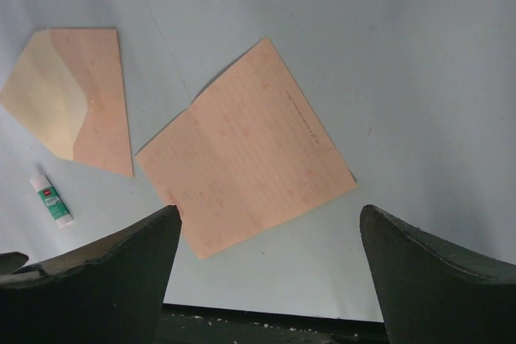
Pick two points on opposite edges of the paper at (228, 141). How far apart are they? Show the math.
Physical size ≈ 14.0 cm
Edges: (200, 94), (279, 223)
Size in the image = sqrt((279 - 200)^2 + (223 - 94)^2) = 151 px
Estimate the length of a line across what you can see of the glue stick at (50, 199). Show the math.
Physical size ≈ 8.0 cm
Edges: (36, 177), (67, 224)
Size in the image = sqrt((67 - 36)^2 + (224 - 177)^2) = 56 px
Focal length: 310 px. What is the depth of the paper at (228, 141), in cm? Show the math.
Depth = focal length * physical size / size in the image = 310 * 14.0 / 151 = 28.7 cm
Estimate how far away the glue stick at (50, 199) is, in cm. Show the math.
Depth = focal length * physical size / size in the image = 310 * 8.0 / 56 = 44.3 cm
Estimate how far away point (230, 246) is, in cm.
32.7
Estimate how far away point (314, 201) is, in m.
0.267
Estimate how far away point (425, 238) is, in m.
0.099
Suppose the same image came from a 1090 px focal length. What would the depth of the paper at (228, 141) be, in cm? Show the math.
Depth = focal length * physical size / size in the image = 1090 * 14.0 / 151 = 101.1 cm
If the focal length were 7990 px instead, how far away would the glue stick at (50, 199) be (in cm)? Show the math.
Depth = focal length * physical size / size in the image = 7990 * 8.0 / 56 = 1141.4 cm
